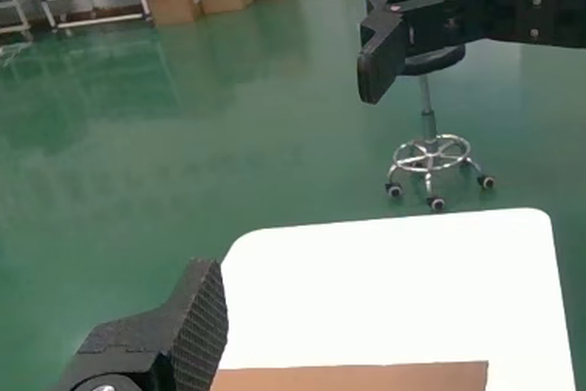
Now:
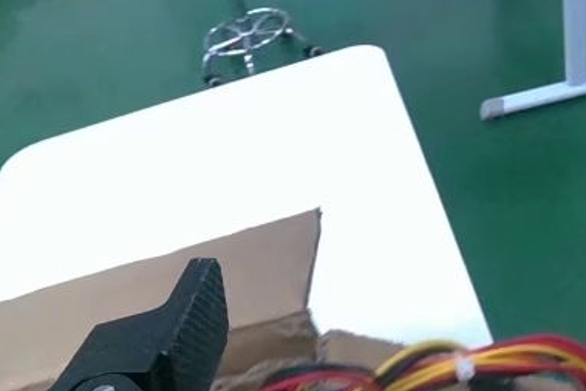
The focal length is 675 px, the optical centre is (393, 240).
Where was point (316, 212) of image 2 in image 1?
[485, 363]
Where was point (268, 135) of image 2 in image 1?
[443, 268]
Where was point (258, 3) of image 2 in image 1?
[447, 130]
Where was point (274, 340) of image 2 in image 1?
out of view
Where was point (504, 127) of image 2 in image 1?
out of view
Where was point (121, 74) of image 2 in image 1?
[316, 164]
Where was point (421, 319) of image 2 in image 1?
out of view
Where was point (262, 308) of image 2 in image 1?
out of view
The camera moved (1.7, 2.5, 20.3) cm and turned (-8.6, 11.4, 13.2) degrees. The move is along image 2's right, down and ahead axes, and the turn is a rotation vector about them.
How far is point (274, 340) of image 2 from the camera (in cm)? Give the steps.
Same point in image 1: out of view, so can't triangulate
Depth by eye: about 24.5 cm
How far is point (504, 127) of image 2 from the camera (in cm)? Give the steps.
Same point in image 1: out of view, so can't triangulate
Depth by eye: about 184.8 cm
